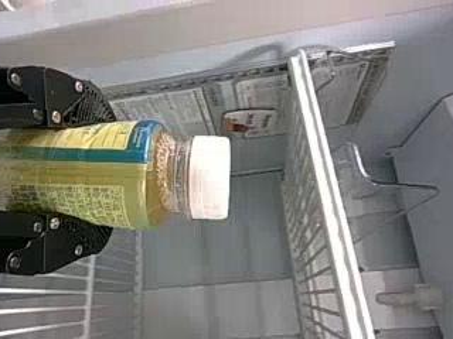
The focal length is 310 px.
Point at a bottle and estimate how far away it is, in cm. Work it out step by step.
Position in the image: (115, 174)
Edge pixels: (94, 126), (94, 223)
Size in pixels = 223 - 126 = 97 px
True size ~ 4.6 cm
Distance = focal length * true size / size in pixels = 310 * 4.6 / 97 = 14.7 cm
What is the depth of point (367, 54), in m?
0.308
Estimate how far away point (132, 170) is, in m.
0.133
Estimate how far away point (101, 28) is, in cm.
26.3
